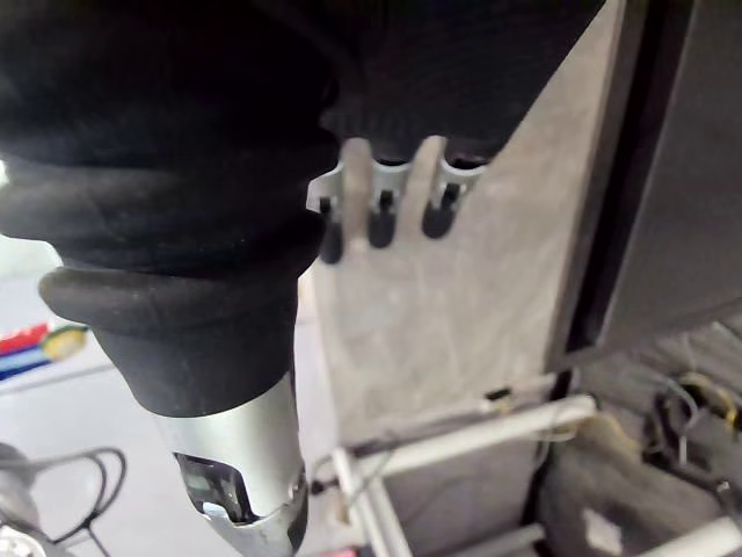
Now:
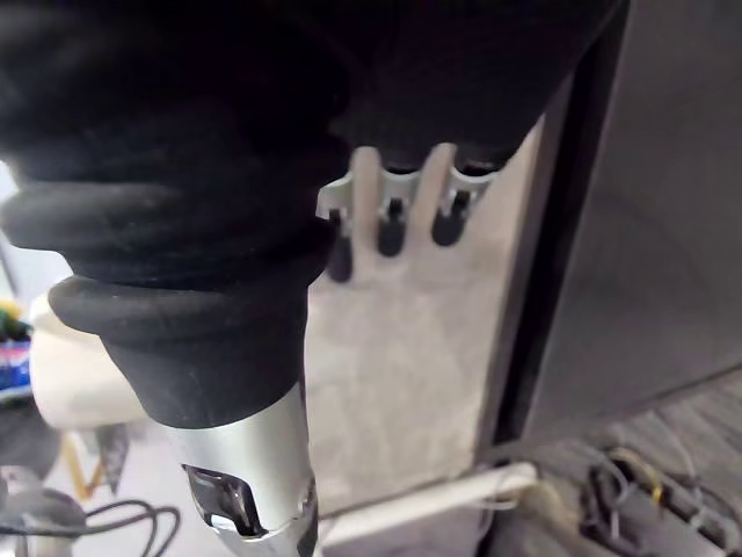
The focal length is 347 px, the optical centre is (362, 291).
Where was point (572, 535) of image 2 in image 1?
[634, 463]
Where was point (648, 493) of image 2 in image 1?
[721, 417]
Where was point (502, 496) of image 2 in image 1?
[559, 427]
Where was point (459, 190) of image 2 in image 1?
moved
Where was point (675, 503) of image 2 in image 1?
out of view
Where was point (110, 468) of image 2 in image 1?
hidden
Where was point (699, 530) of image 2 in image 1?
out of view
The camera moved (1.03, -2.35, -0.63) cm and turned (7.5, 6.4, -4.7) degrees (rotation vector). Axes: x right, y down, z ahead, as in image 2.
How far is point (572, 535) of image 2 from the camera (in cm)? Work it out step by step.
Same point in image 1: (634, 463)
Lens distortion: small
Without the rotation = (634, 463) rotated by (-7.5, -6.4, 4.7) degrees = (578, 528)
Shift in y = 528 - 535 = -7 px, too small to triangulate
Depth ~ 77.1 cm
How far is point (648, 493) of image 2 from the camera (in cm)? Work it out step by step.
Same point in image 1: (721, 417)
Lens distortion: too large to triangulate
Depth ~ 59.1 cm
